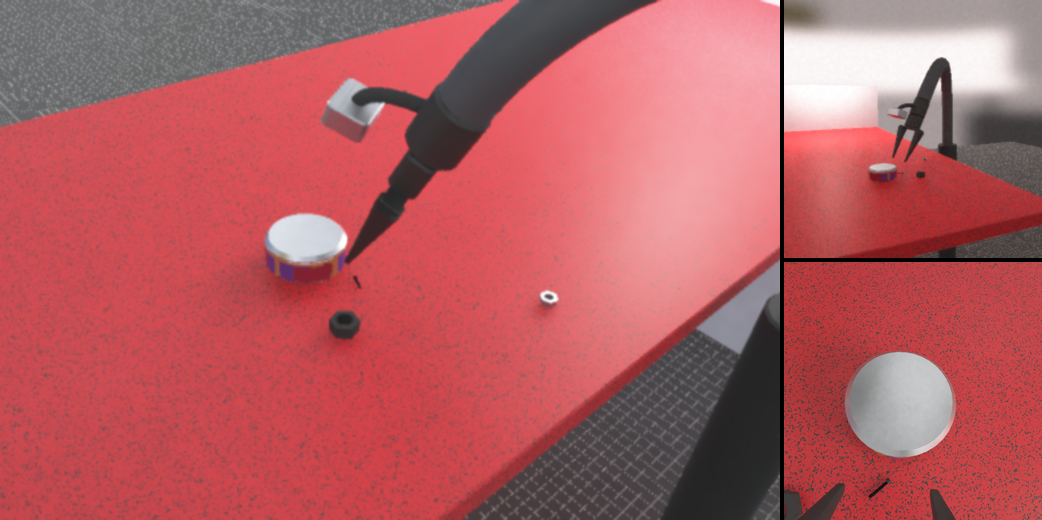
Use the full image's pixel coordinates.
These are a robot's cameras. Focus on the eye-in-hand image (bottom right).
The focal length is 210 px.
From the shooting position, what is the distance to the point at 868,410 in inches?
5.75

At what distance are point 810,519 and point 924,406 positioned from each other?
95 millimetres

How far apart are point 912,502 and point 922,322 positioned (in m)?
0.17

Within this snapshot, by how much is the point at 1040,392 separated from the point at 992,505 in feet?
0.39

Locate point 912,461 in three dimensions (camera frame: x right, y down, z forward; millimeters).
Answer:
(0, 59, 172)

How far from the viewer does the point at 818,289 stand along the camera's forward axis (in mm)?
220

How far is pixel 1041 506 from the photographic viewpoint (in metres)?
0.17

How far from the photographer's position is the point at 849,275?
23.2 cm

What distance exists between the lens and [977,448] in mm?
183

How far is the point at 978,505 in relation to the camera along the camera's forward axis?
16.7 cm

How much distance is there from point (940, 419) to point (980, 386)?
2.95 inches

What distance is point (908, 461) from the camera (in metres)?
0.17

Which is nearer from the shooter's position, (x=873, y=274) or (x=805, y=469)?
(x=805, y=469)

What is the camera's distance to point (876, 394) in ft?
0.50

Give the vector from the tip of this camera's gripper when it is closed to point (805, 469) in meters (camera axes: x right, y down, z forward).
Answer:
(-0.069, 0.004, 0.037)

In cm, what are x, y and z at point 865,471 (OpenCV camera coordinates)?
(-3.8, 6.5, 16.4)

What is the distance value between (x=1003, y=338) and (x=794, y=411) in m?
0.22

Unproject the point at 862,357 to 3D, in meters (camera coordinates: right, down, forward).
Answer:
(-0.049, -0.033, 0.198)

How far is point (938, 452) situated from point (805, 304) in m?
0.20

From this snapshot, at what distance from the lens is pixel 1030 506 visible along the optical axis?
173 mm

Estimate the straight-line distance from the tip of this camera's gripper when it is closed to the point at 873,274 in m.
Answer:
0.23
